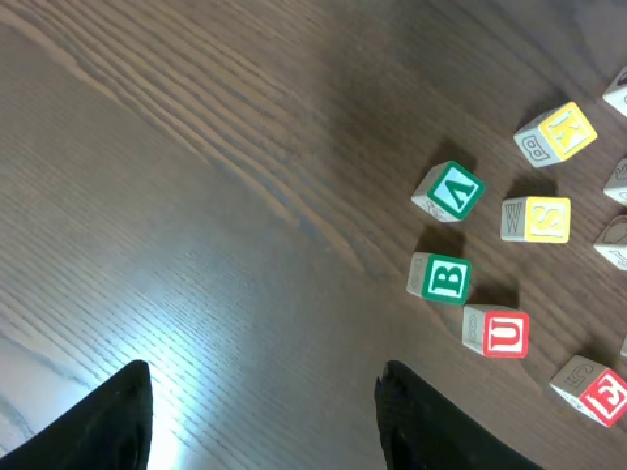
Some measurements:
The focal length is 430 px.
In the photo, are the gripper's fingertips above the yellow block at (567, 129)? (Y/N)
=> N
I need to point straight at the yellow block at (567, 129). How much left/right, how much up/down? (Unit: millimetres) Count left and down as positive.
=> (-205, -12)
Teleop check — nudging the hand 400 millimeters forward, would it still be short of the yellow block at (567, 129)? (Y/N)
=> N
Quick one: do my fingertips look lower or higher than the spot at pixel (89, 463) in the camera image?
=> higher
